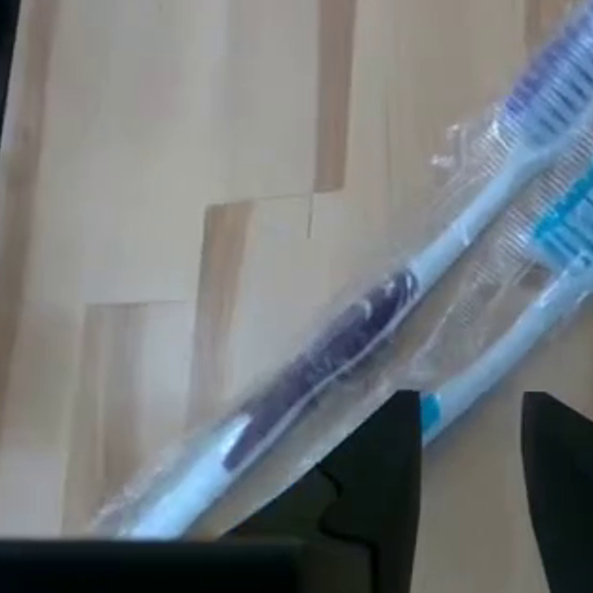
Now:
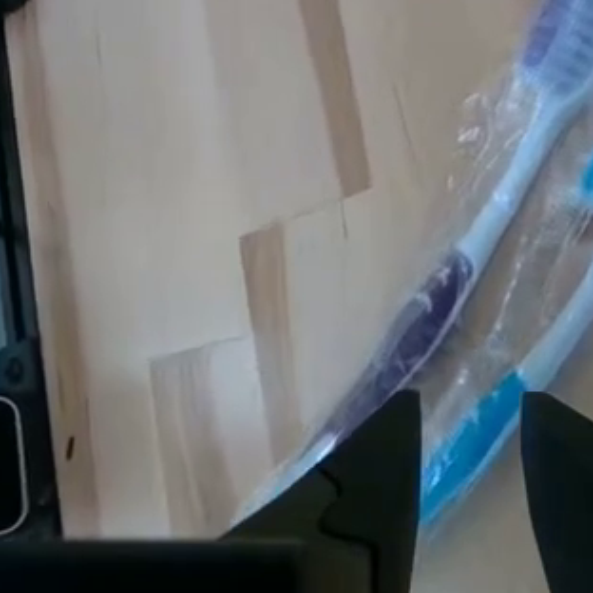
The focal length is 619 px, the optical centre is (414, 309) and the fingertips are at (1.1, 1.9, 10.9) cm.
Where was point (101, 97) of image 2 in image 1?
[106, 41]
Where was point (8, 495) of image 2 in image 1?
out of view
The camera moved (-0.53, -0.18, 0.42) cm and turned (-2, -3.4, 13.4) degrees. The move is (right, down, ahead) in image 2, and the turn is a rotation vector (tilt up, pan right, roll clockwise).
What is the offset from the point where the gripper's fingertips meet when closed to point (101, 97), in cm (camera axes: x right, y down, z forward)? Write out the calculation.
Match in image 1: (106, 41)
Lens distortion: small
Corrected for the turn = (106, 41) rotated by (2, 3.4, -13.4) degrees = (92, 97)
Shift in x = 92 - 101 = -9 px, too small to triangulate
Depth by eye ≈ 19.6 cm
Right of the camera = (x - centre x) × depth / focal length = (101 - 414) × 19.6 / 619 = -9.9 cm
Down from the camera = (y - centre y) × depth / focal length = (97 - 309) × 19.6 / 619 = -6.7 cm
Offset = (right, down, depth) - fingertips = (-9.9, -6.7, 19.6) - (1.1, 1.9, 10.9) = (-11.0, -8.6, 8.7) cm
Between the fingers? no
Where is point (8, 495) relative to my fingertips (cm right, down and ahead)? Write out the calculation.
Match in image 1: out of view, so can't triangulate
Depth by eye ≈ 19.0 cm
Right of the camera ≈ -12.6 cm
Down from the camera ≈ 5.8 cm
Offset = (right, down, depth) - fingertips = (-12.6, 5.8, 19.0) - (1.1, 1.9, 10.9) = (-13.7, 3.9, 8.1) cm
Between the fingers? no
